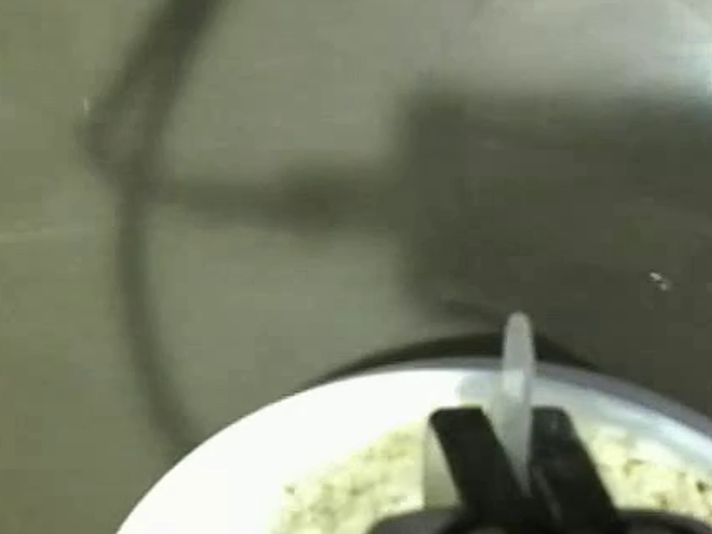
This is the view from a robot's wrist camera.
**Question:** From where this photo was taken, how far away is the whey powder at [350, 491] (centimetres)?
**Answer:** I'd say 21.1 cm.

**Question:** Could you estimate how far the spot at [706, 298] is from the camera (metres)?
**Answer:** That's 0.256 m.

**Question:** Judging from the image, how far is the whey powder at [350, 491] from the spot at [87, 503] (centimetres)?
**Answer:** About 11.2 cm, straight-line.

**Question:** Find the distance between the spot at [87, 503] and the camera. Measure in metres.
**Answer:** Depth: 0.299 m.

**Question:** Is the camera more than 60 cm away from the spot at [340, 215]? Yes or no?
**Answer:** no

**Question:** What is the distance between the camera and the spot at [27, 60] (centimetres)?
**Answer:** About 29.2 cm from the camera.

